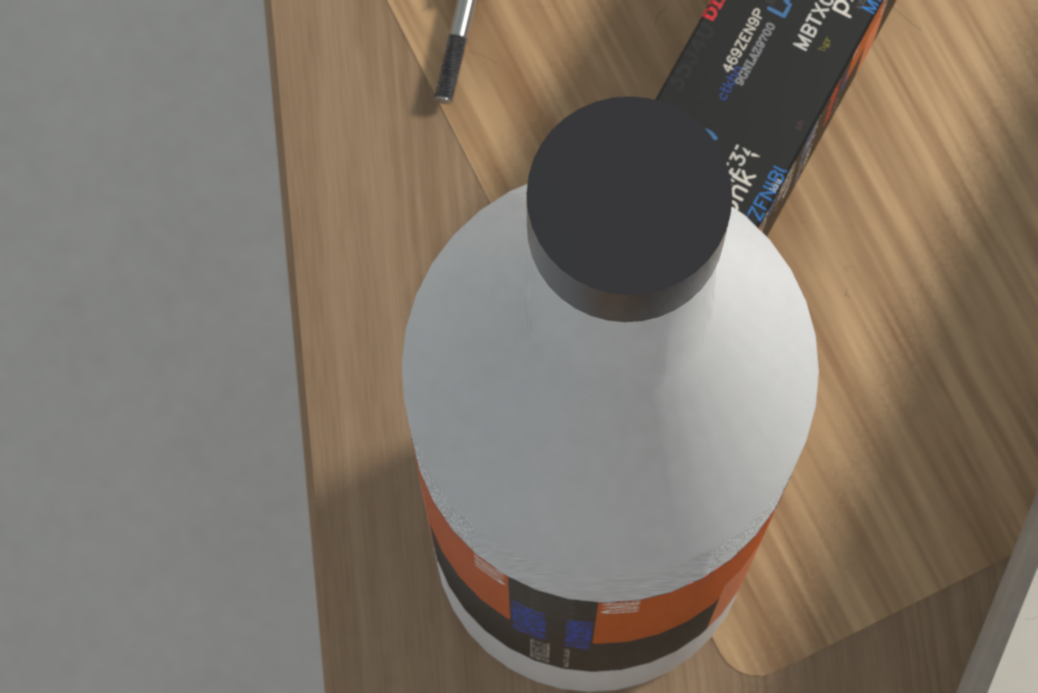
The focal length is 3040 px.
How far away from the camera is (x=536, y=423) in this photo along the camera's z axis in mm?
515

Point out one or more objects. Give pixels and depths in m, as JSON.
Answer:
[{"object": "bolt", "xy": [455, 51], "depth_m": 0.755}]

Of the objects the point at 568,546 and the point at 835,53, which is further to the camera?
the point at 835,53

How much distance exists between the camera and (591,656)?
660 mm

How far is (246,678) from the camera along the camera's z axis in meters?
1.588

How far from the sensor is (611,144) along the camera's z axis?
1.454 ft

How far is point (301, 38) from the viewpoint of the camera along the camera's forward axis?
76.4 cm

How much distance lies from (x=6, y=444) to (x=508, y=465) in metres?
1.123

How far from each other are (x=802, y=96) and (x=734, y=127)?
18 mm

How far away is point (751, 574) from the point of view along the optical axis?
733 millimetres

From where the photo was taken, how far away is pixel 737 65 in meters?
0.712

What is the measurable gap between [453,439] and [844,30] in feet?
0.713

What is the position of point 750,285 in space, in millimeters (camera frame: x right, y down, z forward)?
(40, -11, 526)

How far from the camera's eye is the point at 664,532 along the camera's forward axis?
0.536 m

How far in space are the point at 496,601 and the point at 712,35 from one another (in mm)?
161

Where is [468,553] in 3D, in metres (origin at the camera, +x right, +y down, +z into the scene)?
(-0.010, 0.040, 0.593)

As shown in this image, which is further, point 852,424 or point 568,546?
point 852,424

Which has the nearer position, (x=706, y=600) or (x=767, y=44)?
(x=706, y=600)
